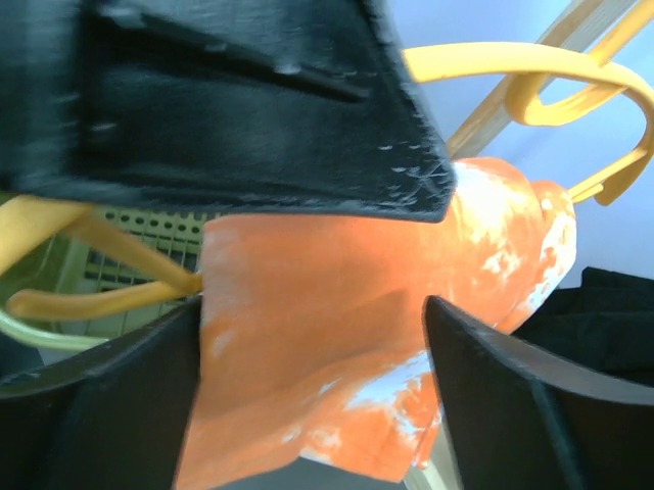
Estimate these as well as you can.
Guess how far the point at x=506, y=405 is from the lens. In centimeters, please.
approx. 8 cm
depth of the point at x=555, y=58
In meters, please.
approx. 0.11 m
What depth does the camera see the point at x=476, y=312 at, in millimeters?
approx. 191 mm
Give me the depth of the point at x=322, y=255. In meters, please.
approx. 0.14 m
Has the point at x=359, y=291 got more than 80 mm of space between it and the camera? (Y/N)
Y
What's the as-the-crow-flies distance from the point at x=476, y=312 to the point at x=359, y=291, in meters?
approx. 0.08 m
